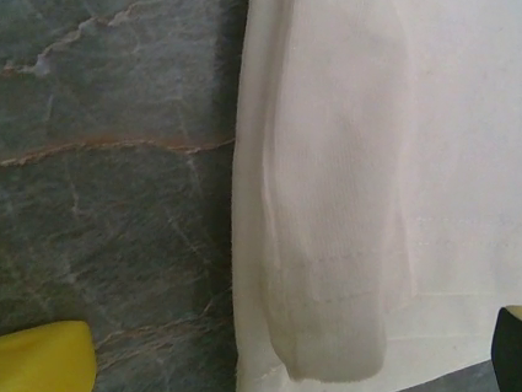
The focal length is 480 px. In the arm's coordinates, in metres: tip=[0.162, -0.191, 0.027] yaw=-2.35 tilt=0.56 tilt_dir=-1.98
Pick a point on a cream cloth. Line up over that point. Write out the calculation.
Cream cloth: at (458, 145)
Where the gripper would land: (280, 320)
Gap right in the image ~ 0.060 m
Gap up in the image ~ 0.026 m
Image right, in the arm's axes = (cos(yaw), sin(yaw)) = (cos(-2.35), sin(-2.35)) = (-0.703, -0.711)
Image up, in the arm's axes = (-sin(yaw), cos(yaw)) = (0.711, -0.703)
Move = gap right * image right + gap up * image up = 0.060 * (-0.703, -0.711) + 0.026 * (0.711, -0.703) = (-0.024, -0.061) m
Goal = tip + move = (0.162, -0.191) + (-0.024, -0.061) = (0.138, -0.252) m
Distance to move = sqrt((-0.024)**2 + (-0.061)**2) = 0.066 m
Lined up before the move (within 0.02 m)? 0.066 >= 0.02, so no
